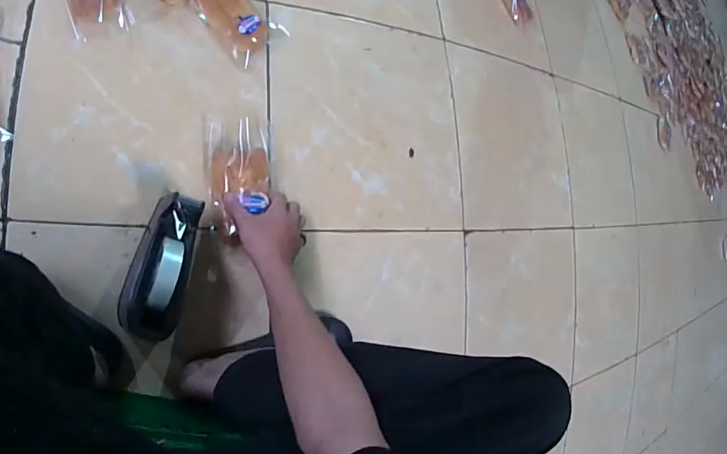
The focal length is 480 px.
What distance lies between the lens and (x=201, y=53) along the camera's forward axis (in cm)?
68.3

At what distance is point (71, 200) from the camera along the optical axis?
0.57 metres

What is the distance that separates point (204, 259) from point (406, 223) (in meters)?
0.37

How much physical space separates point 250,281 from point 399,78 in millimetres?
476

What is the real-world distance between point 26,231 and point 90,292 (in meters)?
0.13

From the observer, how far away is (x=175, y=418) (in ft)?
1.89

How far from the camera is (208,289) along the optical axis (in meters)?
0.68

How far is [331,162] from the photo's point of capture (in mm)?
795

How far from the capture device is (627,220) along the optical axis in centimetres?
130.8

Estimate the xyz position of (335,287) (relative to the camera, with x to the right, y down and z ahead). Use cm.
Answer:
(-4.5, 9.9, 78.3)

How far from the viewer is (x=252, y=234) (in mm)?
633

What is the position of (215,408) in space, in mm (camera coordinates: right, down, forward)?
(-179, 239, 563)

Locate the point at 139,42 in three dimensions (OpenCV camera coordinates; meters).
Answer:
(-0.336, -0.284, 0.629)

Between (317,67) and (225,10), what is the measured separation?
0.618 ft

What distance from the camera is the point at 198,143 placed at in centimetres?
68.3

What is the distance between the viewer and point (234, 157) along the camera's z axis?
682mm

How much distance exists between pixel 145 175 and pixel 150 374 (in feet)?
0.98
